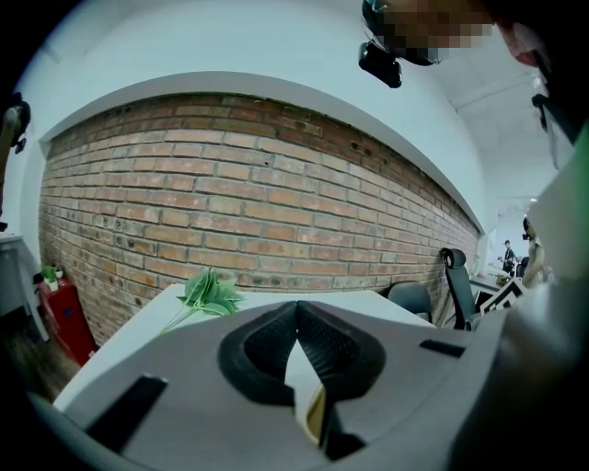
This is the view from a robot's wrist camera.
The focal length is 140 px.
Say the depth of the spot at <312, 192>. 47.0 centimeters.
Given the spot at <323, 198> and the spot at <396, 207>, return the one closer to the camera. The spot at <323, 198>.
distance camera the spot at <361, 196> 52.2 centimeters.
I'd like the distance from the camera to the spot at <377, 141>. 51.3 centimeters.
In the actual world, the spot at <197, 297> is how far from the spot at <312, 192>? 45.3 centimeters.
